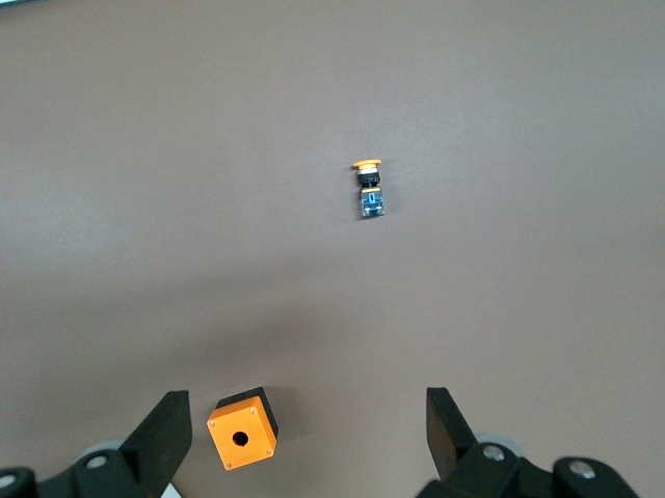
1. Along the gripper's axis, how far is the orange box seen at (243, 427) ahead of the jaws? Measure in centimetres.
36.2 centimetres
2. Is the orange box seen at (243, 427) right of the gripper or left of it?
Left
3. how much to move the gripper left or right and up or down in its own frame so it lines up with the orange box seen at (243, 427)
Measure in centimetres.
Left 11.1 centimetres and down 22.7 centimetres
